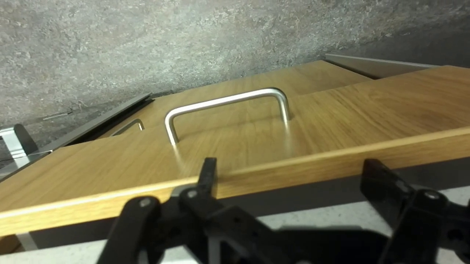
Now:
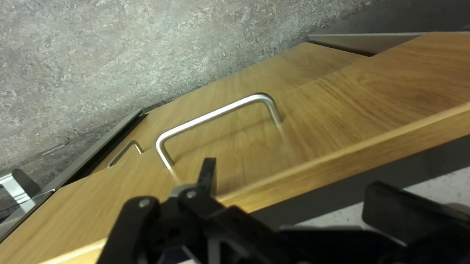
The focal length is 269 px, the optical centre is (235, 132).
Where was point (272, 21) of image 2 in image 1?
[292, 34]
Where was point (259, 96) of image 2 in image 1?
[273, 91]
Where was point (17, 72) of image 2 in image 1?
[35, 35]
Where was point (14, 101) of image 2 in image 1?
[27, 63]
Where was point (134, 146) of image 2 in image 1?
[138, 124]
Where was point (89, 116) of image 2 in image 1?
[96, 92]
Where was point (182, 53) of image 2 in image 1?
[199, 48]
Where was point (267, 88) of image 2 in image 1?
hidden
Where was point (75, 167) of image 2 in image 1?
[74, 136]
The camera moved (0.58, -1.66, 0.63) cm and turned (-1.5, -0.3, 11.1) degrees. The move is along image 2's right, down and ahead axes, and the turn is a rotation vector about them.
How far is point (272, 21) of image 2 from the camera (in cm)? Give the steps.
Same point in image 1: (292, 34)
Lens distortion: small
Without the rotation = (292, 34) rotated by (1.5, 0.3, -11.1) degrees = (273, 16)
Disparity in y = 16 - 21 = -5 px, too small to triangulate
Depth ~ 89.7 cm
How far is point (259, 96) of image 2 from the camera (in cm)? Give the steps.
Same point in image 1: (273, 91)
Lens distortion: small
Without the rotation = (273, 91) rotated by (1.5, 0.3, -11.1) degrees = (265, 77)
Disparity in y = 77 - 96 = -19 px
Pixels from centre = 77 - 132 = -55 px
Depth = (focal length * move down - pixels from centre * move ahead) / disparity = (269 * (-1.66) - (-55) * 0.63) / (-19) = (-446.54 - (-34.65)) / (-19) = -411.89 / (-19) = 21.7 cm
